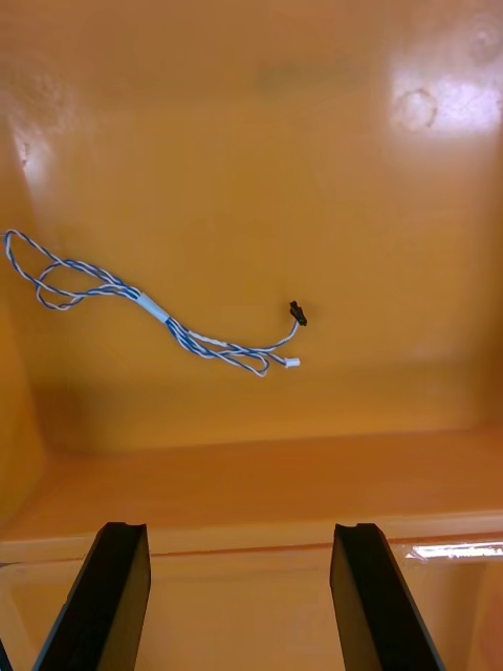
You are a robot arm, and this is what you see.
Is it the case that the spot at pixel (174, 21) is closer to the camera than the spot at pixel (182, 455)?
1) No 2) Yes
2
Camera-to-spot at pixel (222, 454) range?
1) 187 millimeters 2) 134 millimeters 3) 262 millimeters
3
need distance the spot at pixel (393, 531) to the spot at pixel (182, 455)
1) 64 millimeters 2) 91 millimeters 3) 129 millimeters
3
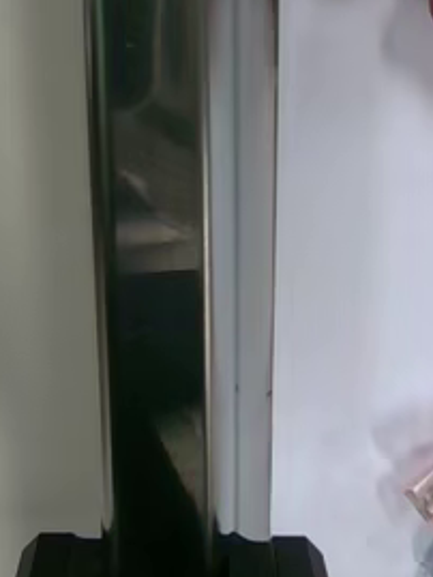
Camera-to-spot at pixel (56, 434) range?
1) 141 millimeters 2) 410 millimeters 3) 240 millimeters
1
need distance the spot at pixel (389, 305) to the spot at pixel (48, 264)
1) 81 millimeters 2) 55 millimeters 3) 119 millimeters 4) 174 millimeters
2
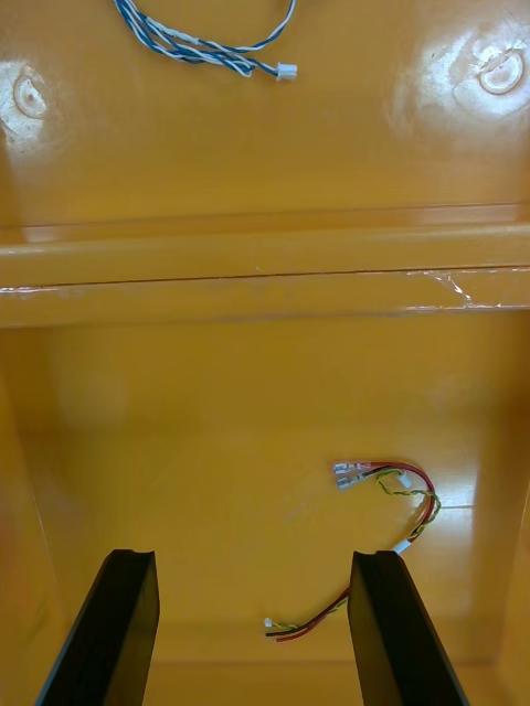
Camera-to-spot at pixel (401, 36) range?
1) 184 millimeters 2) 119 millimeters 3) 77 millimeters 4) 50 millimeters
1
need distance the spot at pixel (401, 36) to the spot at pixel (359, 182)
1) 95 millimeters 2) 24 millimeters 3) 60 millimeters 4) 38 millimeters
3
